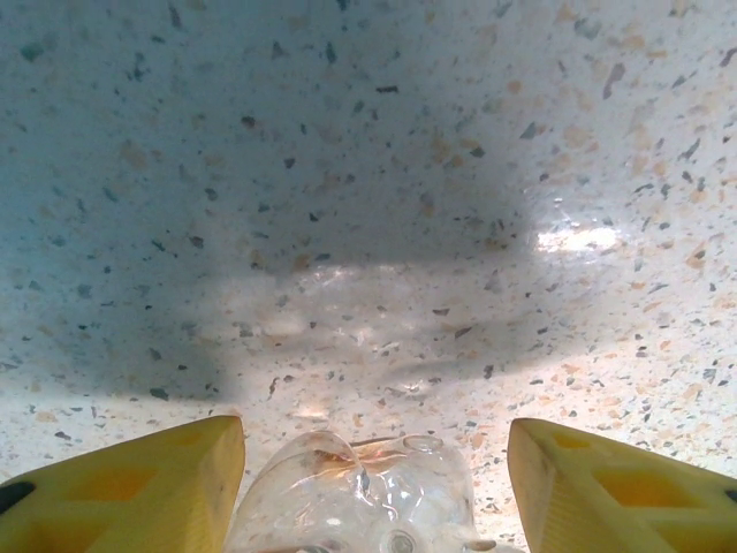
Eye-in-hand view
**The point at [538, 528] to the point at [629, 461], how far (centimeters)?**
~2.0 centimeters

**Farther one, the point at [425, 394] or the point at [629, 461]?**
That would be the point at [425, 394].

**What distance separates the point at [319, 258] from the point at [727, 171] (centimeters)?**
Roughly 7.3 centimeters in a straight line.

**camera to the point at [578, 477] distance pls
Report lengths in centimeters.**
About 6.5 centimeters from the camera.

**What's the depth to the point at [727, 171] (centimeters)?**
It's roughly 7.8 centimeters from the lens.

